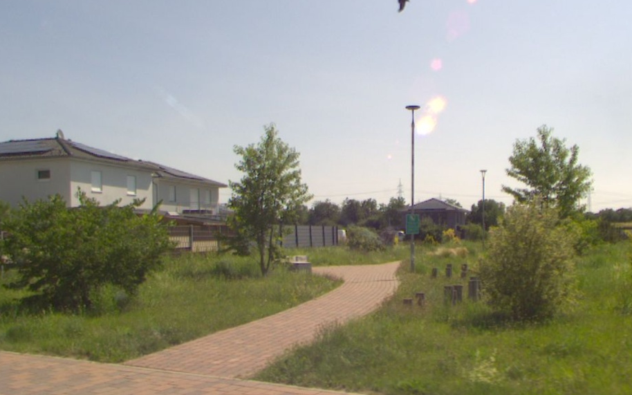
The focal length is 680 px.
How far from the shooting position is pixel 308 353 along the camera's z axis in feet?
24.4

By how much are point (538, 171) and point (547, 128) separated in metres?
1.57

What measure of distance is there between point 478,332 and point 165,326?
176 inches

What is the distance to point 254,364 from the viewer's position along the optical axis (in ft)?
24.5

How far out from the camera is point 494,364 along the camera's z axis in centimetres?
677

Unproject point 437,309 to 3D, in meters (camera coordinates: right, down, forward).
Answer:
(1.97, 1.74, 10.81)

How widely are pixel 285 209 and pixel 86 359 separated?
13.5 metres

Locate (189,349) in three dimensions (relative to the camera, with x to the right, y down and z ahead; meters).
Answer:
(-1.61, 1.86, 8.56)

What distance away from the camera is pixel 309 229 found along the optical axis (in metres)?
41.6

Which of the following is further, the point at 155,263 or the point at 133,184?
the point at 133,184

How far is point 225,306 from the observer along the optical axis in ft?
42.1

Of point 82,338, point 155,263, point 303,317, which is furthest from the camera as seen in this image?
point 155,263

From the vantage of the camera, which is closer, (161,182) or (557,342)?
(557,342)

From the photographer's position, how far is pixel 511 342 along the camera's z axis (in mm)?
7952

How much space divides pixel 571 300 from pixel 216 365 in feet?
17.8

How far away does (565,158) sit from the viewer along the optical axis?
24277 millimetres

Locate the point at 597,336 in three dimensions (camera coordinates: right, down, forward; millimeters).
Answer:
(3511, 1659, 8280)

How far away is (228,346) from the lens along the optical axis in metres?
8.66

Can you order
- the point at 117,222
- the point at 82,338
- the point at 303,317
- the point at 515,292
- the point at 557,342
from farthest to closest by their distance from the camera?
the point at 117,222
the point at 303,317
the point at 515,292
the point at 82,338
the point at 557,342

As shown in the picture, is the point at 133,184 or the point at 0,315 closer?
the point at 0,315

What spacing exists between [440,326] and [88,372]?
5.05m

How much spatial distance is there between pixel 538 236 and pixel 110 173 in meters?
37.6

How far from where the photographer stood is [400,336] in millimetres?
8905
